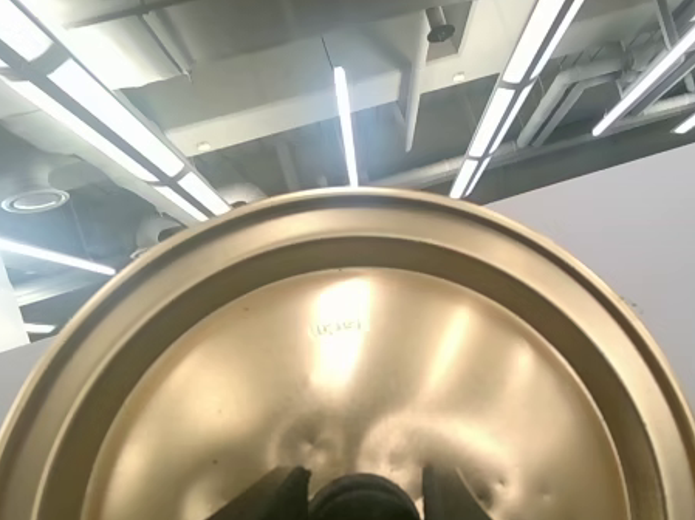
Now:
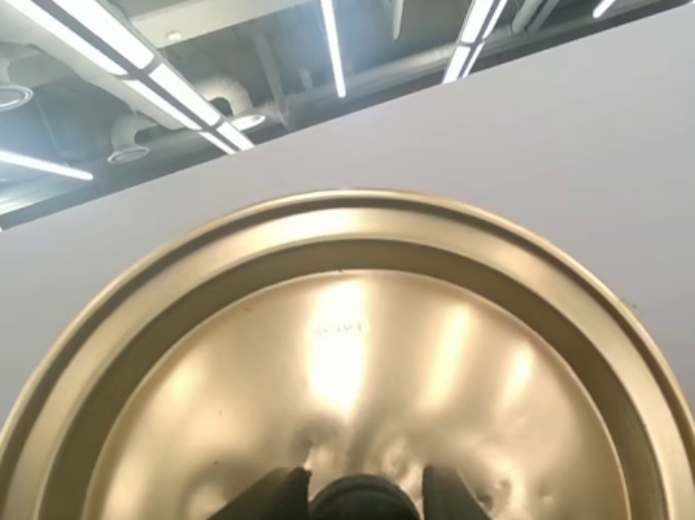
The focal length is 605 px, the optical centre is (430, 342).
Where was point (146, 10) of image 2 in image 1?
[180, 124]
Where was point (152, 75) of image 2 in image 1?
[181, 182]
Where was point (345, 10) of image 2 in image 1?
[362, 125]
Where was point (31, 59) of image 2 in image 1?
[71, 166]
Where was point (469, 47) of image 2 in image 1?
[477, 160]
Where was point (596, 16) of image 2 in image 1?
[595, 134]
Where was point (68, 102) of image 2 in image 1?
[99, 204]
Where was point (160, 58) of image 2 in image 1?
[188, 166]
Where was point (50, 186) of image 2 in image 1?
[72, 279]
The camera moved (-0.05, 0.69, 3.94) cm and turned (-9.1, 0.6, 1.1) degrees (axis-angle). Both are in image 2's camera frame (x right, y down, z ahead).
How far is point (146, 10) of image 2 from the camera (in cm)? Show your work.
In image 1: (180, 124)
Lens distortion: small
With the camera's turn undone = (180, 124) rotated by (9.1, -0.6, -1.1) degrees = (148, 12)
Disparity in x = 148 − 146 = 2 px, too small to triangulate
Estimated depth ≈ 337.7 cm
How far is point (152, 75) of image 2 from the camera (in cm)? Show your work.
In image 1: (181, 182)
Lens distortion: small
With the camera's turn undone = (181, 182) rotated by (9.1, -0.6, -1.1) degrees = (155, 78)
Disparity in x = 155 − 152 = 3 px, too small to triangulate
Estimated depth ≈ 294.1 cm
